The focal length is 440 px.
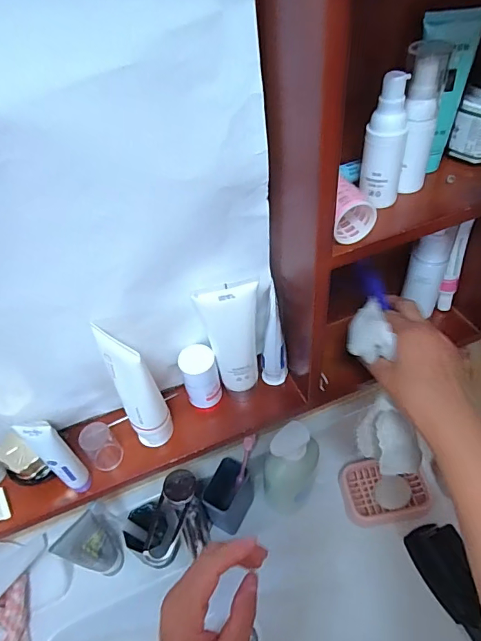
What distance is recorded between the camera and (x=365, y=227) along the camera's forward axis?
0.332 meters

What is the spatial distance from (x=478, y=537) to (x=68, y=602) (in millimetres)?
558

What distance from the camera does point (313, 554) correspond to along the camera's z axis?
667 mm

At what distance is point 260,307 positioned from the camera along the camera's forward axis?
0.433 metres

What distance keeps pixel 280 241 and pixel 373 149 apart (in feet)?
0.350

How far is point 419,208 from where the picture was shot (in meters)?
0.385

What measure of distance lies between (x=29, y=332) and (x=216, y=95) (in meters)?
0.240

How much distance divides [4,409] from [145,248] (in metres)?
0.216

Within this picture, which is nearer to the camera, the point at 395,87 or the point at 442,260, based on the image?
the point at 395,87

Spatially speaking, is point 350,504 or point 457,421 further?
point 350,504

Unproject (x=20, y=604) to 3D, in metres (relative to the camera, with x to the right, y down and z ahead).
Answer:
(-0.289, 0.372, 0.573)

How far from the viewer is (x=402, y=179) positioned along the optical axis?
1.177 feet

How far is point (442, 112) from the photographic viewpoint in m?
0.351

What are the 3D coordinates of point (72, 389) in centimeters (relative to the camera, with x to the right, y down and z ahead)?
(-16.5, 6.8, 42.8)

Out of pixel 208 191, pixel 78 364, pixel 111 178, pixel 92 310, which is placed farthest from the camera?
pixel 78 364

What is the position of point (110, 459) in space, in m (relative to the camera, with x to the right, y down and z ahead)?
(-0.132, 0.141, 0.442)

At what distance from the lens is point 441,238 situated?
0.461 metres

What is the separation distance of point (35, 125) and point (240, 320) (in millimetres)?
220

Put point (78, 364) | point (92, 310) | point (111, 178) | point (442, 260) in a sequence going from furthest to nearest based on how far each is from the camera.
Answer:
point (442, 260)
point (78, 364)
point (92, 310)
point (111, 178)

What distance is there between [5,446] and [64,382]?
0.079 meters

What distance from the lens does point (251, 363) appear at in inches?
17.21

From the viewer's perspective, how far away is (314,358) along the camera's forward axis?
1.338ft

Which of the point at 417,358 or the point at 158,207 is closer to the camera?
the point at 158,207
